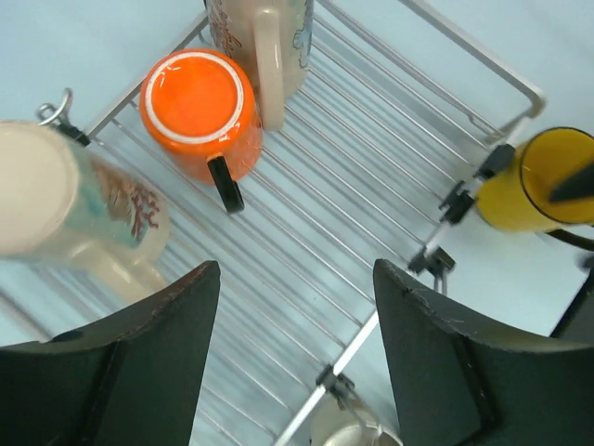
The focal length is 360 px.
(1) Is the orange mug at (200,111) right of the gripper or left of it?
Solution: Left.
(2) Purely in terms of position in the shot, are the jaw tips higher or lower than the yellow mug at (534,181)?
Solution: Lower.
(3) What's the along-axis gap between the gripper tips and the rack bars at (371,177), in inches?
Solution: 8.2 in.
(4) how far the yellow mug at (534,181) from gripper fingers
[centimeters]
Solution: 29.4 cm.
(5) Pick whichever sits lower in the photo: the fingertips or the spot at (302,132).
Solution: The fingertips.
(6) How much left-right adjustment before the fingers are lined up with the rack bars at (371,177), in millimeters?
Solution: 80 mm right.
